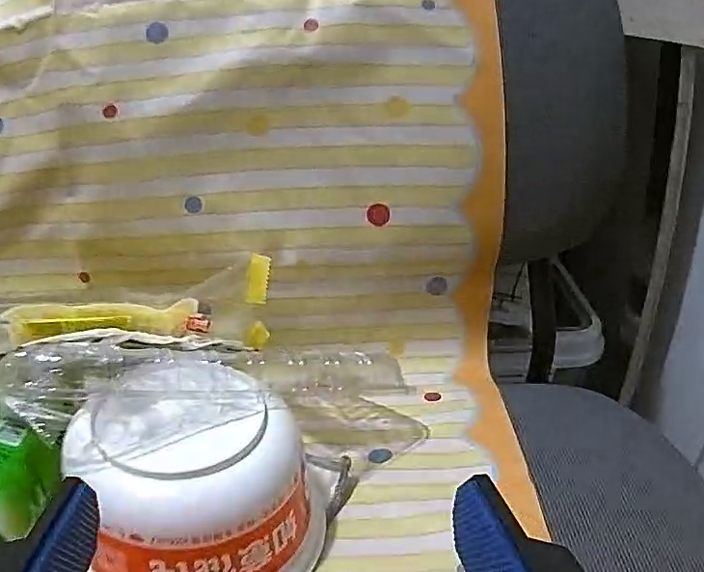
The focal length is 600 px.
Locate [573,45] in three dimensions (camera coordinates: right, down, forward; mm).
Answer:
(156, -166, 369)

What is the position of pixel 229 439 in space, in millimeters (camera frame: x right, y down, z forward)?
(-53, 66, 248)

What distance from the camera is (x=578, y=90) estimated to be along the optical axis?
14.70 inches

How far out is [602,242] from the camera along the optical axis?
707mm

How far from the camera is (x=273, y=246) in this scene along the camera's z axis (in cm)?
39.6

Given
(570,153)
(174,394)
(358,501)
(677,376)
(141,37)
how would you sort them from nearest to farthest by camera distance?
(174,394), (358,501), (141,37), (570,153), (677,376)

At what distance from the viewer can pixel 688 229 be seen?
0.604m

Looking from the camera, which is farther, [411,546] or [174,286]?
[174,286]

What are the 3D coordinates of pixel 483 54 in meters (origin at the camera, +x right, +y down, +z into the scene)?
(0.090, -0.154, 0.370)

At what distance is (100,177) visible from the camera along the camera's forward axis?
37.0cm

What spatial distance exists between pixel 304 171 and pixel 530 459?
23.0 centimetres

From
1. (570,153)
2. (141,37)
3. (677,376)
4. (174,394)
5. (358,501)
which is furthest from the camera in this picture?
(677,376)

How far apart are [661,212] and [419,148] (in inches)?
12.57

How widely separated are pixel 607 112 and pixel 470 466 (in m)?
0.255

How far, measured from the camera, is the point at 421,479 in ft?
1.094

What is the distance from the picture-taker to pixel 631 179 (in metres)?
0.611

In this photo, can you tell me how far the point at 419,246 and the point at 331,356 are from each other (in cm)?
10.4

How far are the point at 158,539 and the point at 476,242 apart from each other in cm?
28.3

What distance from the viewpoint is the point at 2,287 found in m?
0.400

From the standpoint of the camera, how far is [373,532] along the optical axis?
297 millimetres

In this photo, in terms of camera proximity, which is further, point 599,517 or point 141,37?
point 141,37

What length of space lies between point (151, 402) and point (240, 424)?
45 mm
